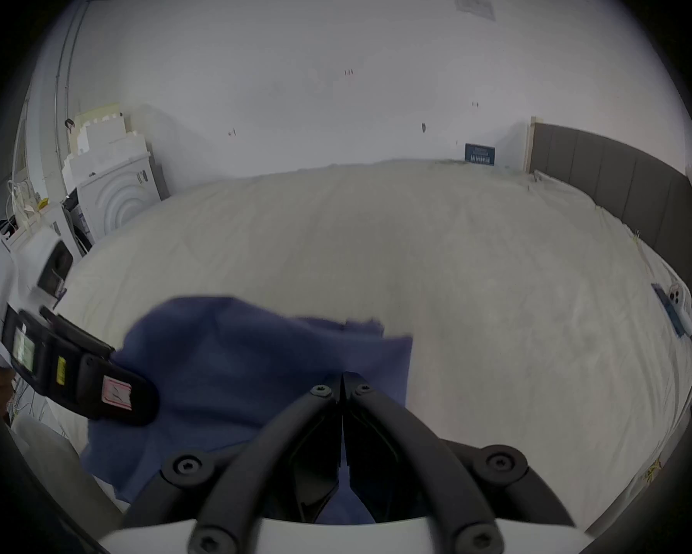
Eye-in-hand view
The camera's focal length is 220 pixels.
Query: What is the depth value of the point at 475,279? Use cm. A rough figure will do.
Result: 23cm
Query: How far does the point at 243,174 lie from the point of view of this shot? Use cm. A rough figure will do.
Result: 107cm
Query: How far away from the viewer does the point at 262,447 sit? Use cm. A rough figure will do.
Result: 5cm
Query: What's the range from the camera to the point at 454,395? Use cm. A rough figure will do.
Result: 14cm
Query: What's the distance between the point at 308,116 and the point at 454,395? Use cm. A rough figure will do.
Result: 117cm
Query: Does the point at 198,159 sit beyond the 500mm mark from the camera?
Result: yes
